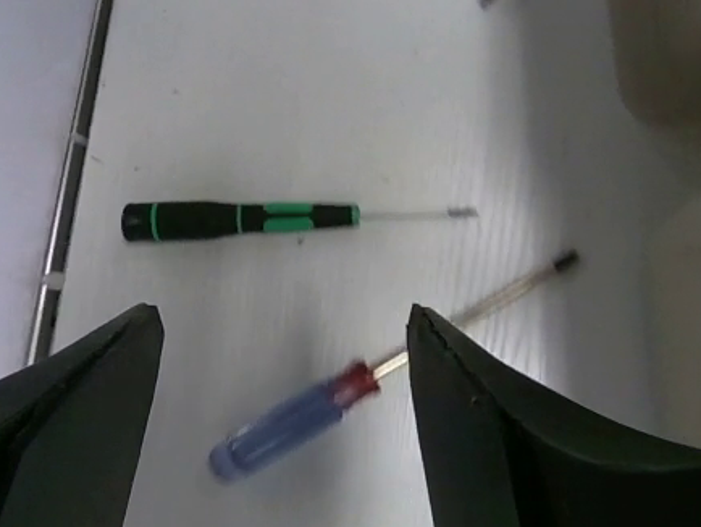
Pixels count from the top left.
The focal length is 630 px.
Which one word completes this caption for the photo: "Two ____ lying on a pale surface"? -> screwdrivers
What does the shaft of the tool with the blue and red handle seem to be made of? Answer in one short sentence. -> It seems to be made of metal.
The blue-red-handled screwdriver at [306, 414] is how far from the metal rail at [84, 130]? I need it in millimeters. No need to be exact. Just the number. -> 160
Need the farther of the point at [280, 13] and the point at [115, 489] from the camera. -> point at [280, 13]
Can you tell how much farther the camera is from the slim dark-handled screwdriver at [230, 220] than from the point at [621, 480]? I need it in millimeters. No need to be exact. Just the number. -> 208
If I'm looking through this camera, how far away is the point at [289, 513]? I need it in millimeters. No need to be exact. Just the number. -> 255
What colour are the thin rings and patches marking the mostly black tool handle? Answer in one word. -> Green
